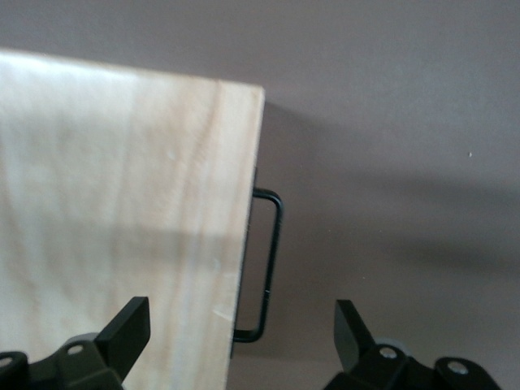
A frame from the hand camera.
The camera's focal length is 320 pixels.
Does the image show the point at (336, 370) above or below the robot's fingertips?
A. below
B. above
A
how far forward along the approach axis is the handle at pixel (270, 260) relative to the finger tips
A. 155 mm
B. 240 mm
A
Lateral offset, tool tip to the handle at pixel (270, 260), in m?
Right 0.018 m.
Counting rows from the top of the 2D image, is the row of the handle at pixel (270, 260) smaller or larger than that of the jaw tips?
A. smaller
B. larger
A
